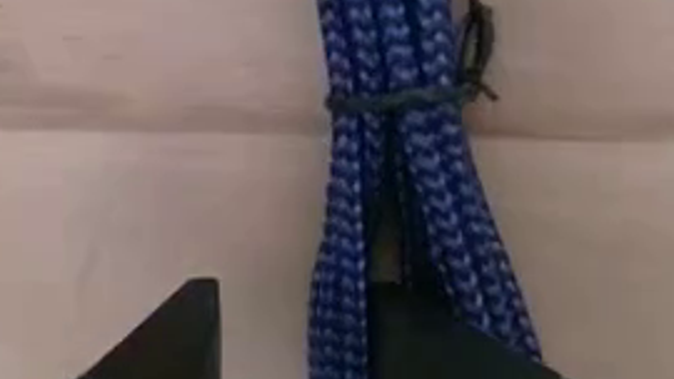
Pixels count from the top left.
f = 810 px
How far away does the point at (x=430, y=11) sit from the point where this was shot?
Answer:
Approx. 0.095 m.
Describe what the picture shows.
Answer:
A bundle of blue braided cord with lighter flecks lies on a pale surface, with dark gripper fingers at the bottom edge.
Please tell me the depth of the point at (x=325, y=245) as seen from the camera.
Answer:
Approx. 0.103 m.
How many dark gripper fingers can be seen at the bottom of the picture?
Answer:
Two.
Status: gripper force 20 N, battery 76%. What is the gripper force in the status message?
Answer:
The gripper force is 20 N.
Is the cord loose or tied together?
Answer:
It is tied together with a thin dark tie.
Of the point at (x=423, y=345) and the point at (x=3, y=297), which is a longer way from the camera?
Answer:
The point at (x=3, y=297).
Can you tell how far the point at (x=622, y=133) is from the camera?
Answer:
Approx. 0.103 m.
